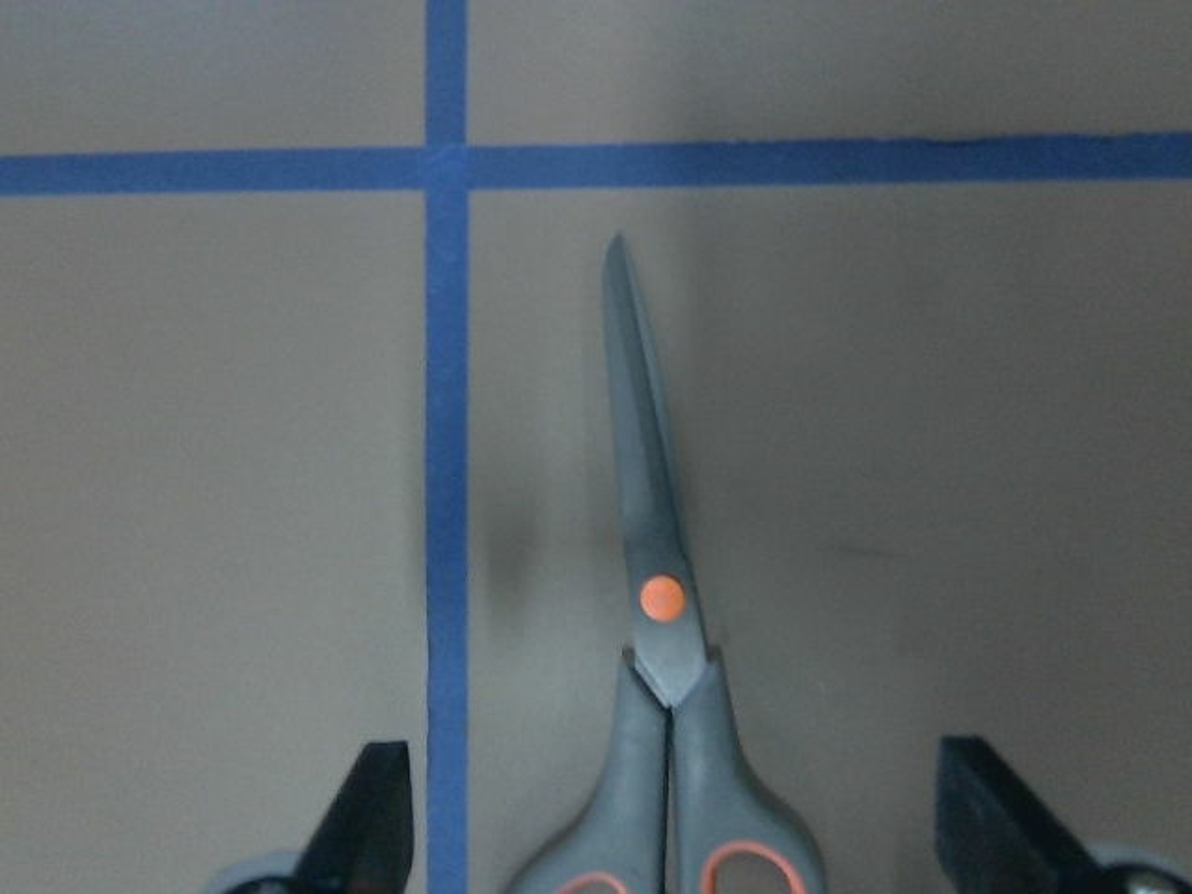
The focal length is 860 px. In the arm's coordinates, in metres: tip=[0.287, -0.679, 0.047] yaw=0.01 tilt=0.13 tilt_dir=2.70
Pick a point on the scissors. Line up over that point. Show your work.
Scissors: at (656, 617)
Where the gripper would land: (674, 697)
Offset right in the image ≈ -0.004 m
Offset up in the image ≈ 0.019 m
Image right, in the arm's axes = (cos(yaw), sin(yaw)) = (cos(0.01), sin(0.01)) = (1.000, 0.010)
Image up, in the arm's axes = (-sin(yaw), cos(yaw)) = (-0.010, 1.000)
Move = offset right × image right + offset up × image up = -0.004 × (1.000, 0.010) + 0.019 × (-0.010, 1.000) = (-0.004, 0.019) m
Target = tip + move = (0.287, -0.679) + (-0.004, 0.019) = (0.283, -0.660) m
Length of the move = √((-0.004)² + 0.019²) = 0.019 m
Lined up before the move (within 0.02 m)? 0.019 < 0.02, so yes
